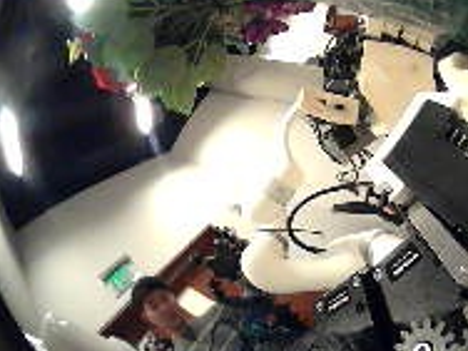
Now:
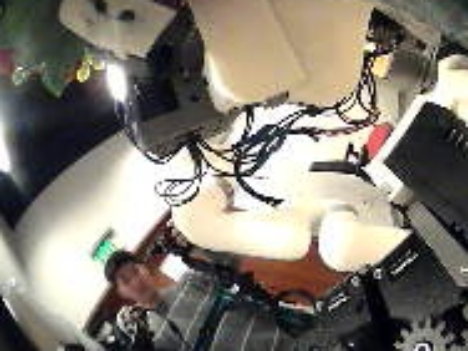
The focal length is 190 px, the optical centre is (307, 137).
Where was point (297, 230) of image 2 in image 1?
[353, 246]
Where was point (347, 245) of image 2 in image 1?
hidden
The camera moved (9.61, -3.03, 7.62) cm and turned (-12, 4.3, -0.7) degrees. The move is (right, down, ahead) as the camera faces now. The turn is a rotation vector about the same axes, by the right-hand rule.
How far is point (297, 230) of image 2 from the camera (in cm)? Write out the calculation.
In image 1: (353, 246)
Lens distortion: too large to triangulate
Estimated depth ≈ 38.4 cm
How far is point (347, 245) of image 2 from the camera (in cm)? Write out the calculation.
In image 1: hidden, so can't triangulate
Estimated depth ≈ 31.7 cm
